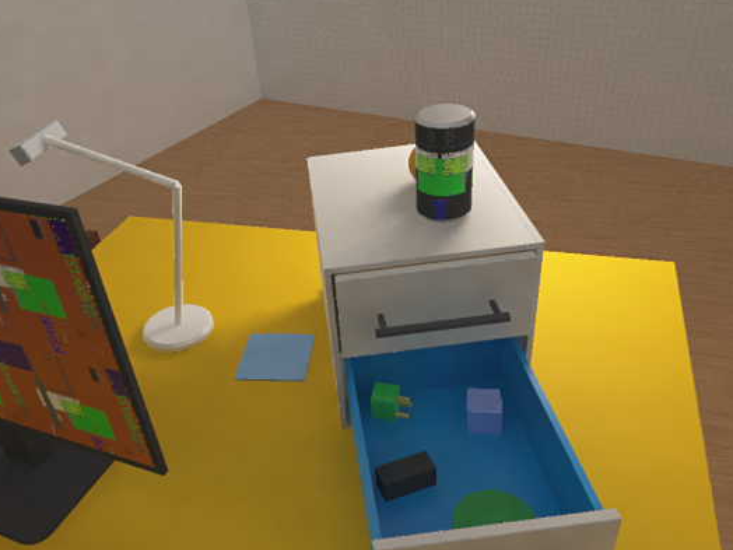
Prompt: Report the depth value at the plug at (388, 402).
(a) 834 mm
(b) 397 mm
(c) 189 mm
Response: a

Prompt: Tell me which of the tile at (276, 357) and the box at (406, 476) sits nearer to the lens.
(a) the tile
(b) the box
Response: b

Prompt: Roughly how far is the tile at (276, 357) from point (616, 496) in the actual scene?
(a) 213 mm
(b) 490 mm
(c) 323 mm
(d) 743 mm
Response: b

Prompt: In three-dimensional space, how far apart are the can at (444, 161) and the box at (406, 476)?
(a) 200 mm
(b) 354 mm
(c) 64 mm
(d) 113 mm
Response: b

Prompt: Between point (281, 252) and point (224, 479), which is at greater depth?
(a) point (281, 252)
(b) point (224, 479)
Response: a

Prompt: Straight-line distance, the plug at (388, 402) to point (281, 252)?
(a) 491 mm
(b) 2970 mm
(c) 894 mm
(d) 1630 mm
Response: a

